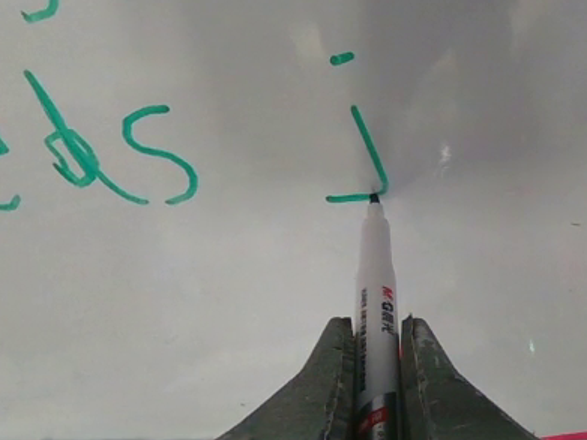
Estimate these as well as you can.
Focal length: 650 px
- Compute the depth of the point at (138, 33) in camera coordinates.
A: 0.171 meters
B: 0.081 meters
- A
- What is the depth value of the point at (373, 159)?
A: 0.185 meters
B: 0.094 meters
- A
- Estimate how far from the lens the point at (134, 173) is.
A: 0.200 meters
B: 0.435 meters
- A
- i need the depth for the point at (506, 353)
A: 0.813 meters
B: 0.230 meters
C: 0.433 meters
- B
